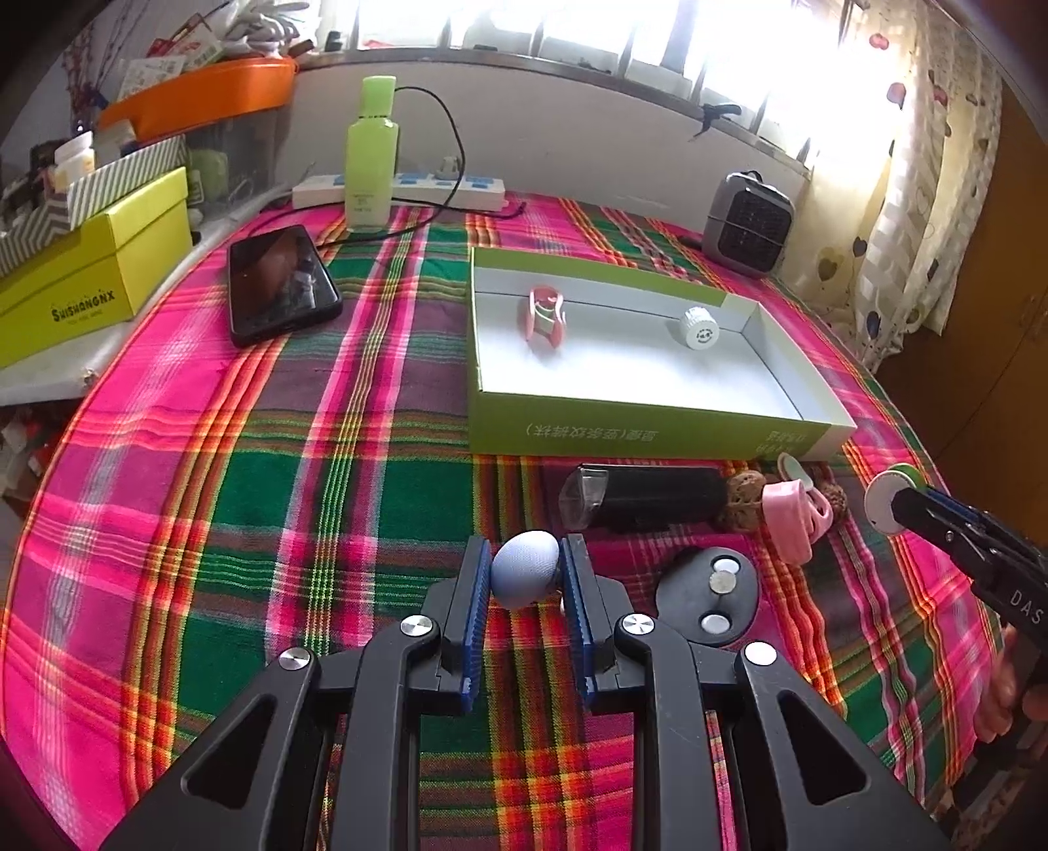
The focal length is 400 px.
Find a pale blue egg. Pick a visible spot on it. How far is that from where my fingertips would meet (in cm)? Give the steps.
Where the fingertips would meet: at (522, 549), depth ≈ 13.1 cm
Pale blue egg: at (524, 578), depth ≈ 11.0 cm
Ahead = object depth − fingertip depth = 11.0 − 13.1 = -2.1 cm
Right of the fingertips ≈ 0.1 cm
Down from the fingertips ≈ 0.3 cm
Total distance = √(ahead² + right² + down²) = √((-2.1)² + 0.1² + 0.3²) = 2.1 cm
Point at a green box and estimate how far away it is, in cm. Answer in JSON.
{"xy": [642, 433], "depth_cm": 17.3}
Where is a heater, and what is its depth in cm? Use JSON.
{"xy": [750, 226], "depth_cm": 40.5}
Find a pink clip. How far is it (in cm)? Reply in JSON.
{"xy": [545, 316], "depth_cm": 24.0}
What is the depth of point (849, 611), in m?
0.149
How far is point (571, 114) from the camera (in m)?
0.471
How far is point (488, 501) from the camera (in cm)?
16.1
